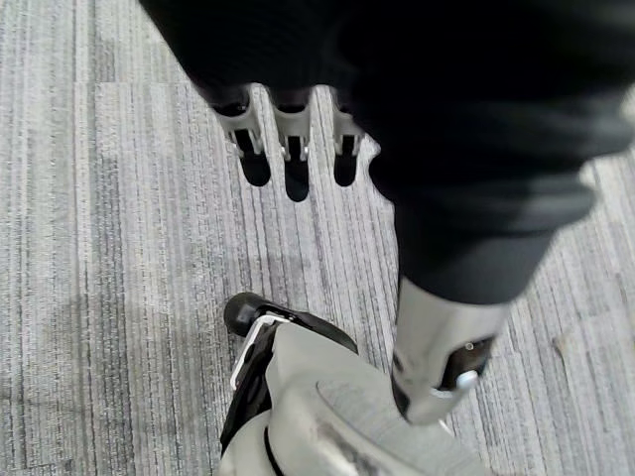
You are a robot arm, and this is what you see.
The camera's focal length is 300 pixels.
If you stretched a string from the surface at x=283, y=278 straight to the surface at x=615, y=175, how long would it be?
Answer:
Around 70.9 centimetres.
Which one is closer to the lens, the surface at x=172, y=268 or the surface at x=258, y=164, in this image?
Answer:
The surface at x=258, y=164.
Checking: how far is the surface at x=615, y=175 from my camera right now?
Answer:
Around 61.8 centimetres.
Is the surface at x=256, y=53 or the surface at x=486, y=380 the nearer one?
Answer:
The surface at x=256, y=53.
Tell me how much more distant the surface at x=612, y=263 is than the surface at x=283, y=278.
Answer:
Around 14.6 centimetres.
